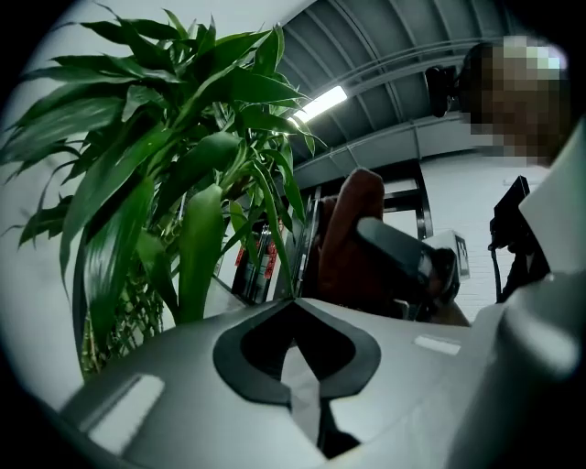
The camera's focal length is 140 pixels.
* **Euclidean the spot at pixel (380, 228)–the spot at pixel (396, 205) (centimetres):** 258
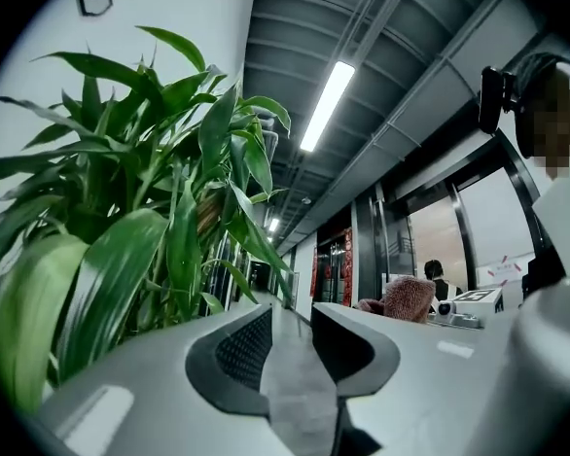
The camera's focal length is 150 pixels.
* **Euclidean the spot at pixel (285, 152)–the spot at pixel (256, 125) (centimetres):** 225
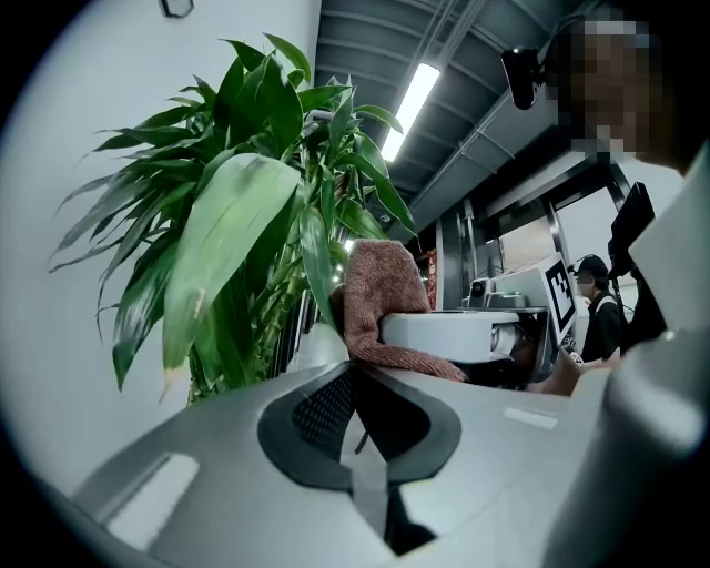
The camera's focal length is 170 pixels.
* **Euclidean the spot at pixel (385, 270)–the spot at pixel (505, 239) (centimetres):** 291
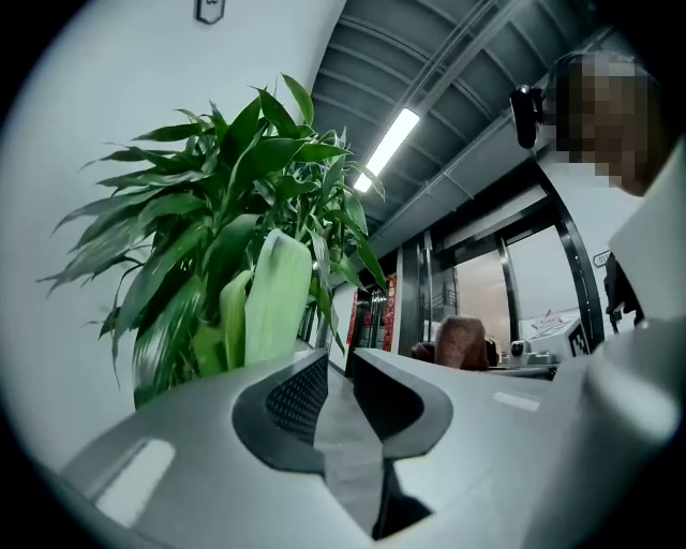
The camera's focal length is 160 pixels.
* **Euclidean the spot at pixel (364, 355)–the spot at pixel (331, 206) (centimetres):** 33
